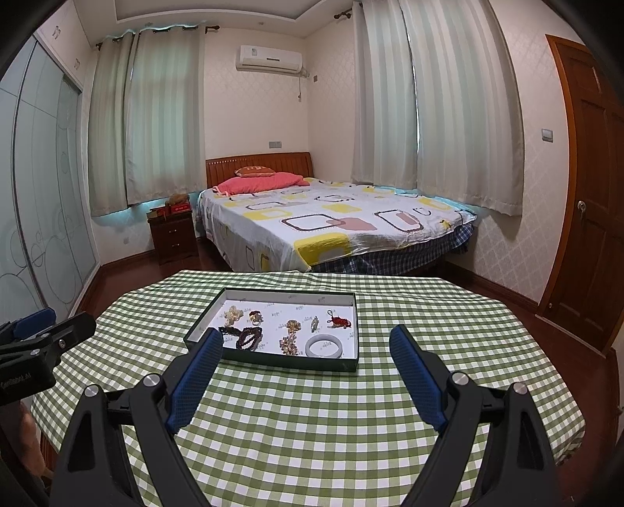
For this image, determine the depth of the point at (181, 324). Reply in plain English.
The camera sees the point at (181, 324) at a depth of 19.8 inches.
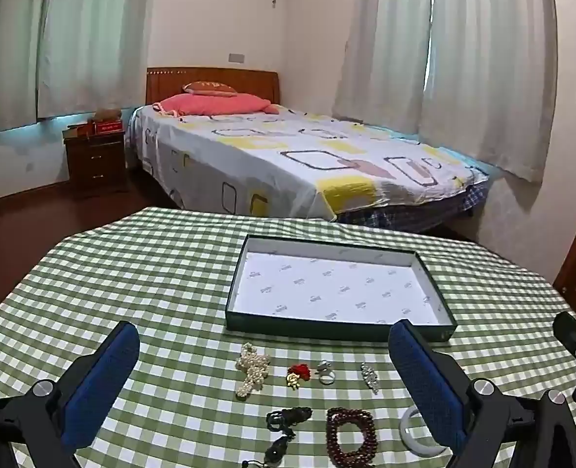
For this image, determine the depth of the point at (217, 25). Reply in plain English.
The camera sees the point at (217, 25) at a depth of 87.4 inches.
